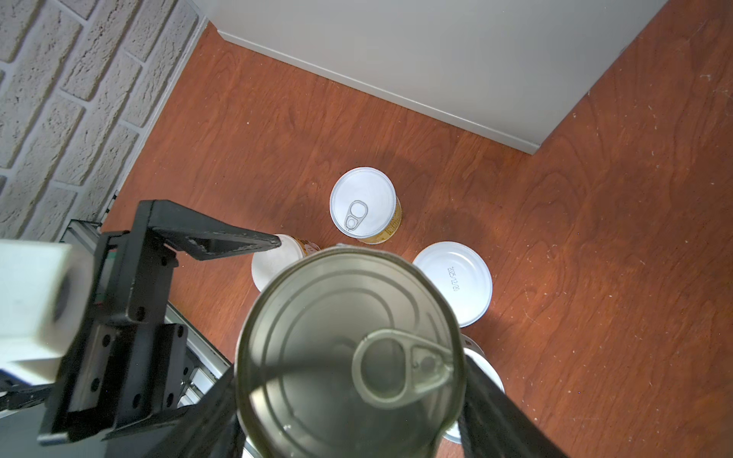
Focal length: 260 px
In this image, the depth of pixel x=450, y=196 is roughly 12.4 in.
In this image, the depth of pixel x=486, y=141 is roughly 12.3 in.
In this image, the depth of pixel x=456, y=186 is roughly 12.4 in.
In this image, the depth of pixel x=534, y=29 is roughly 6.8 in.
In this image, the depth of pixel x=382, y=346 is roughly 3.2 in.
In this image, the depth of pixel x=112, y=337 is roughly 5.7 in.
